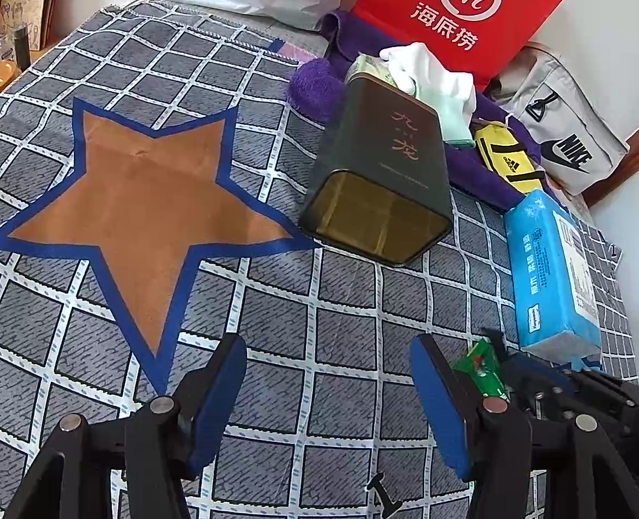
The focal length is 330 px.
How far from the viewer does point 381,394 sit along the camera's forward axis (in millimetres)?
176

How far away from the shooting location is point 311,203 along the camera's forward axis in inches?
7.38

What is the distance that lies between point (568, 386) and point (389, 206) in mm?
178

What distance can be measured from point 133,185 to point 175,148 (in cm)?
4.1

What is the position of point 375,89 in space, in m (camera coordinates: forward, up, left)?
(0.214, 0.122, -0.039)

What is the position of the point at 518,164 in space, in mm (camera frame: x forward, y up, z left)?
(350, 118, -249)

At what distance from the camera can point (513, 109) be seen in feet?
1.392

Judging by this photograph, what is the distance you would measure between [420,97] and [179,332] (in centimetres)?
28.2

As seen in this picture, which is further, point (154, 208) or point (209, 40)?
point (209, 40)

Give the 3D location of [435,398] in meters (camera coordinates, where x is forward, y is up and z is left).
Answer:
(0.085, -0.040, -0.033)

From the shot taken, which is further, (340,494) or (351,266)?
(351,266)

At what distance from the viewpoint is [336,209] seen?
0.614ft

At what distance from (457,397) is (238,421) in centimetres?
10.7

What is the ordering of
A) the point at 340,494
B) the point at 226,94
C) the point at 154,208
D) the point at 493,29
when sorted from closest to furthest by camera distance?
the point at 340,494, the point at 154,208, the point at 226,94, the point at 493,29

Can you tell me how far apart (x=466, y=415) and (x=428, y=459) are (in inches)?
5.28

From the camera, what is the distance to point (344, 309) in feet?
0.643

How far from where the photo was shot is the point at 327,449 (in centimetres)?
15.1

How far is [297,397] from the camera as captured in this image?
157 mm

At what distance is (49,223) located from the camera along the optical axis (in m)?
0.138

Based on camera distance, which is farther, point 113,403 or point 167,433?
point 113,403

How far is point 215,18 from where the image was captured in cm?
27.8

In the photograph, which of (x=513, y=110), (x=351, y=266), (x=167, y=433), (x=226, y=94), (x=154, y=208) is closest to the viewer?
(x=167, y=433)

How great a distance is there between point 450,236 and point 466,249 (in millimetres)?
20
